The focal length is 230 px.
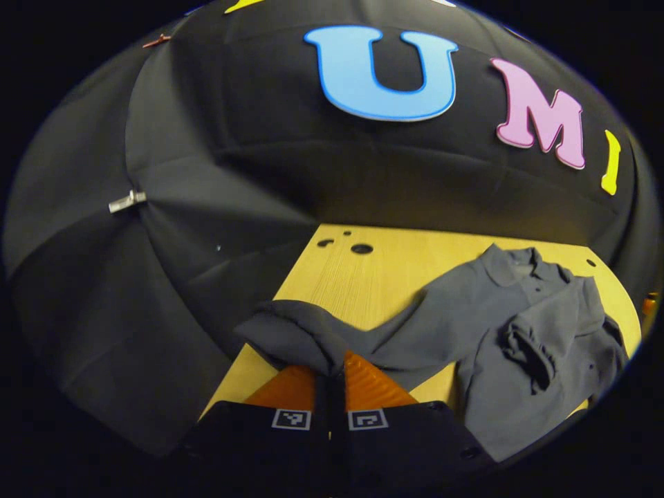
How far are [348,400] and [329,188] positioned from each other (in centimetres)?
51.6

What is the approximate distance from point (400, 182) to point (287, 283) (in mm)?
361

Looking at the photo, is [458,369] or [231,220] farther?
[231,220]

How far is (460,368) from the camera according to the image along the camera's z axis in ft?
0.702

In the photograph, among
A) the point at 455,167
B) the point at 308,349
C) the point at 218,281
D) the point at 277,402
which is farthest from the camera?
the point at 218,281

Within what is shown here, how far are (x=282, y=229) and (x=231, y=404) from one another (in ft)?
1.842

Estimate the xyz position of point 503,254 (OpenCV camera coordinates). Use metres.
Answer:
(0.411, 0.011, 0.415)

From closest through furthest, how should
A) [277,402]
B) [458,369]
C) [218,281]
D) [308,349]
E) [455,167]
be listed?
[277,402] < [308,349] < [458,369] < [455,167] < [218,281]

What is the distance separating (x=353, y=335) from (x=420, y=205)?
41.2 centimetres

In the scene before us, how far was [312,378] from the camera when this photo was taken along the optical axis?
0.337 feet

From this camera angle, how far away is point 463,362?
8.65 inches

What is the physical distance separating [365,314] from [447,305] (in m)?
0.131

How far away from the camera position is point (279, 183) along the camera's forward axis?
527 millimetres

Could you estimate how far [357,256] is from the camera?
0.489 metres

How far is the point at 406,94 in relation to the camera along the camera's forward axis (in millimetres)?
322

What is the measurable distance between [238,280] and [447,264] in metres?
0.539

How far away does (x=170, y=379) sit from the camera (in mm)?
410

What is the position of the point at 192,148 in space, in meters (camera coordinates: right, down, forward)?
(-0.344, -0.286, 0.417)

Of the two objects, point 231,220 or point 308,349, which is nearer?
point 308,349

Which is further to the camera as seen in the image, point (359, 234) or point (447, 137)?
point (359, 234)

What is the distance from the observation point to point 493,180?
415mm

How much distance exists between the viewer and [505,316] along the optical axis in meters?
0.277

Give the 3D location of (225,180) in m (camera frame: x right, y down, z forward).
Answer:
(-0.269, -0.200, 0.491)
